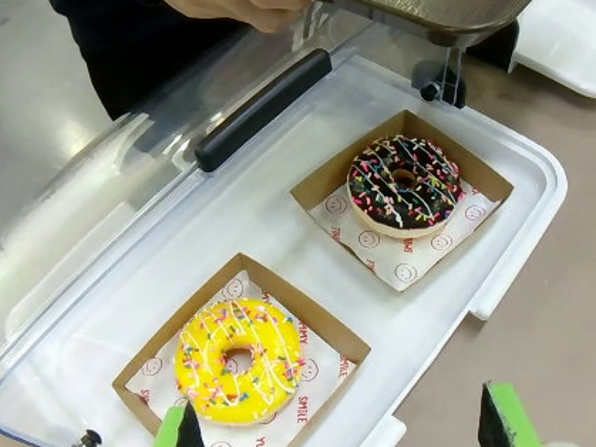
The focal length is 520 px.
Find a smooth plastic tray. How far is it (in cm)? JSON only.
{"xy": [579, 37], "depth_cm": 55.9}
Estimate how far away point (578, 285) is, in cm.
40.1
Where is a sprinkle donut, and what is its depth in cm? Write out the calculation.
Location: (406, 191)
Opposite edges: (365, 149), (442, 225)
Size in pixels = sqrt((442 - 365)^2 + (225 - 149)^2) = 108 px
Actual size: about 9.2 cm
Distance from the camera = focal length * actual size / size in pixels = 520 * 9.2 / 108 = 44.3 cm
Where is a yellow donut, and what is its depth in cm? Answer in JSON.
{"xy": [222, 396], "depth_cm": 33.7}
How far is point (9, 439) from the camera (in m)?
0.36
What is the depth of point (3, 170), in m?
1.81
